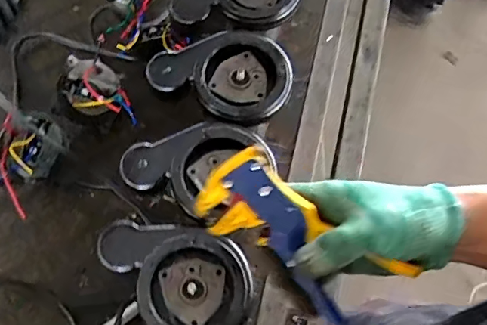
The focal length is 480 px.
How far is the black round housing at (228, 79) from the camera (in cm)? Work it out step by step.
Opposite edges: (154, 56), (288, 100)
Actual size: about 16.8 cm
Size in pixels = sqrt((288 - 154)^2 + (100 - 56)^2) = 141 px
Depth = focal length * actual size / size in pixels = 480 * 16.8 / 141 = 57.2 cm
